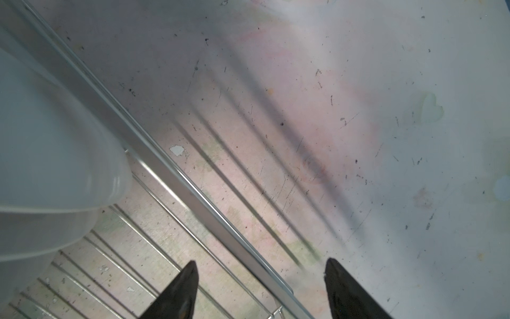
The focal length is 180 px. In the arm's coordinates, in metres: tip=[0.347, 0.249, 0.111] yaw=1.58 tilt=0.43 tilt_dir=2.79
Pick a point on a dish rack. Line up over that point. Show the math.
Dish rack: at (93, 263)
Where the gripper would land: (242, 212)
Error right in the picture ≈ -0.141 m
Error up in the picture ≈ -0.039 m
Picture right, in the arm's axes = (cos(yaw), sin(yaw)) = (cos(1.58), sin(1.58)) = (-0.009, 1.000)
Picture up, in the arm's axes = (-sin(yaw), cos(yaw)) = (-1.000, -0.009)
Move = error right × picture right + error up × picture up = -0.141 × (-0.009, 1.000) + (-0.039) × (-1.000, -0.009) = (0.040, -0.141) m
Goal = tip + move = (0.347, 0.249) + (0.040, -0.141) = (0.387, 0.108) m
Length of the move = √(0.040² + (-0.141)²) = 0.147 m
Already lined up (within 0.02 m)? 0.147 ≥ 0.02, so no
